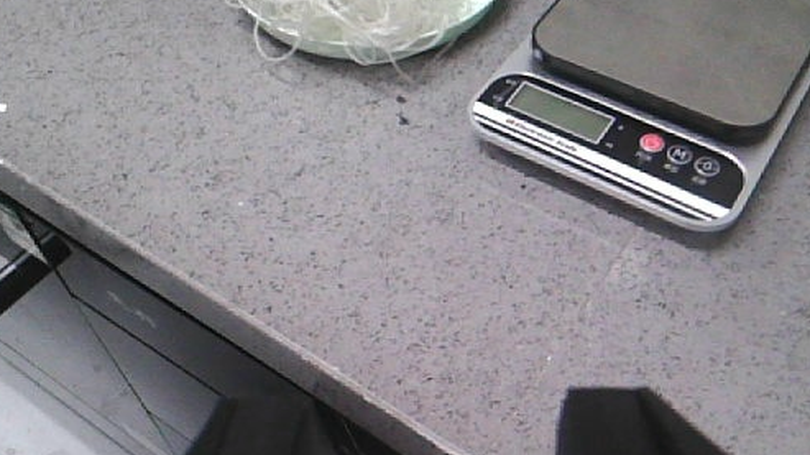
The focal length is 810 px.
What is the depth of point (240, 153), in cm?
44.3
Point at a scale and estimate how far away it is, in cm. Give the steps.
Location: (658, 86)
Edges: (546, 12), (790, 121)
Span in the image = √((790 - 546)² + (121 - 12)²) = 267 px
True span ≈ 14.2 cm
Distance = focal length × true span / span in the image = 810 × 14.2 / 267 = 43.1 cm
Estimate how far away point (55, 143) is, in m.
0.449
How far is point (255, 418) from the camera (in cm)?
10.4
